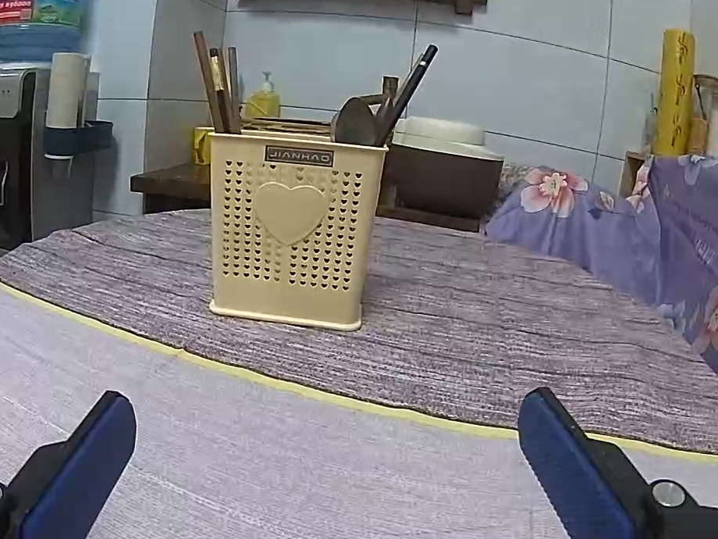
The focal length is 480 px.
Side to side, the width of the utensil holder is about 5.1 inches.
